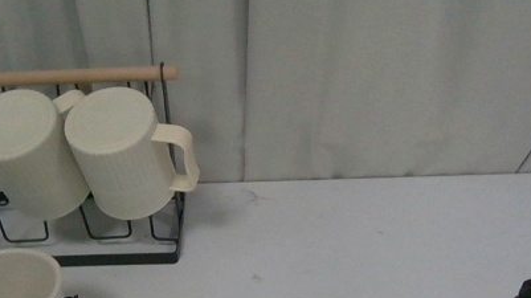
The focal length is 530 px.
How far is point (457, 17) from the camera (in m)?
0.525
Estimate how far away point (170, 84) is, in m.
0.561
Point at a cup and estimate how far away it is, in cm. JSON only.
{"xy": [117, 138], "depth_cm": 42.4}
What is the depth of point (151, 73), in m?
0.488
